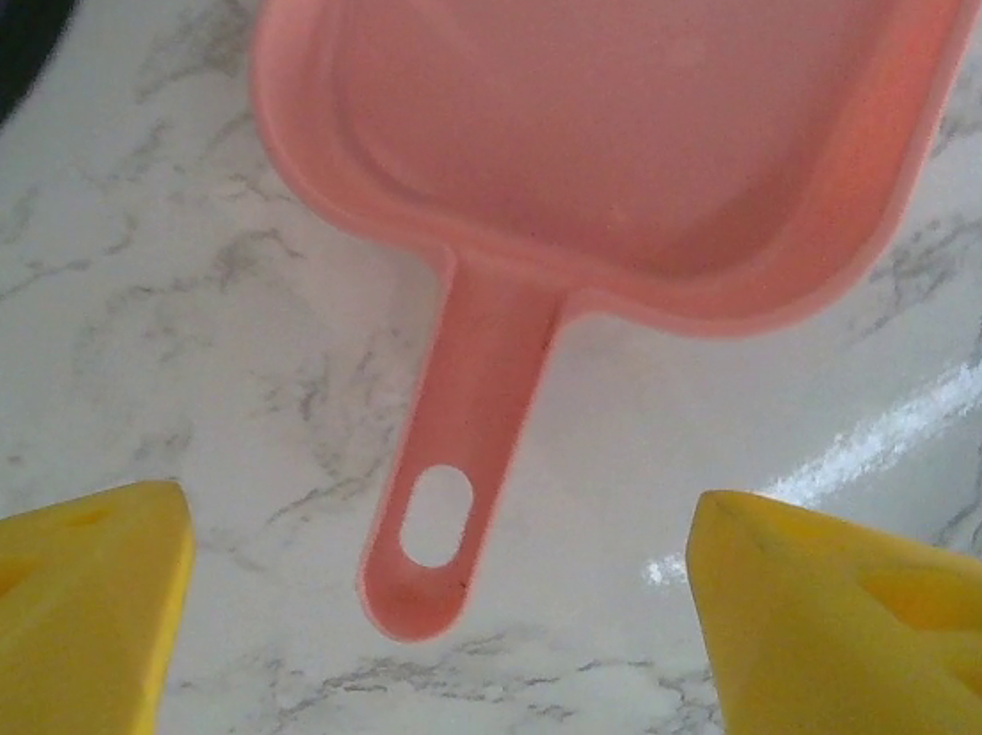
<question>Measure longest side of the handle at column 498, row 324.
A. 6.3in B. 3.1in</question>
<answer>B</answer>
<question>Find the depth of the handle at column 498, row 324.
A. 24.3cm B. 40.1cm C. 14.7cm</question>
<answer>C</answer>
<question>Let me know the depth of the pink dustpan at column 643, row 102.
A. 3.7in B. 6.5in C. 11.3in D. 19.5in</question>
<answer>B</answer>
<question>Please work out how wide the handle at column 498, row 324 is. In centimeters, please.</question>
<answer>2.2cm</answer>
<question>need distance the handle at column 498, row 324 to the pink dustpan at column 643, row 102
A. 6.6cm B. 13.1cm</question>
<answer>A</answer>
